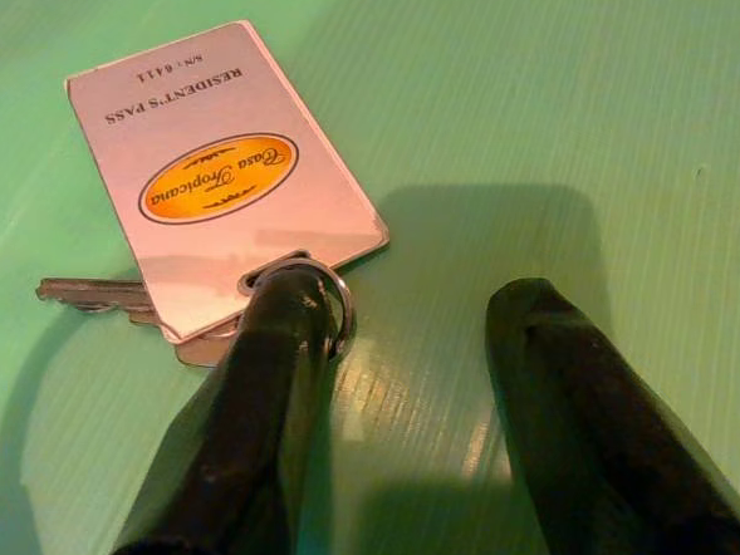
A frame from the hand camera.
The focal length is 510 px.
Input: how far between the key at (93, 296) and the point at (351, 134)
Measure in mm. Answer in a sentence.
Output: Measured in 3D, the distance from the key at (93, 296) to the point at (351, 134) is 69 mm.
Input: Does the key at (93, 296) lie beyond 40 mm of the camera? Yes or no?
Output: yes
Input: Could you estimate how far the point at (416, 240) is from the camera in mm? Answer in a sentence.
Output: As far as I can tell, the point at (416, 240) is 113 mm from the camera.
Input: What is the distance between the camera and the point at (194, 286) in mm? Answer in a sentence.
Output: Seen from the camera, the point at (194, 286) lies at a depth of 105 mm.
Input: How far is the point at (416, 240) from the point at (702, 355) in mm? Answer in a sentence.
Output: The point at (702, 355) lies at a distance from the point at (416, 240) of about 61 mm.
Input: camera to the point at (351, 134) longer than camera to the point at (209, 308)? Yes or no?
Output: yes
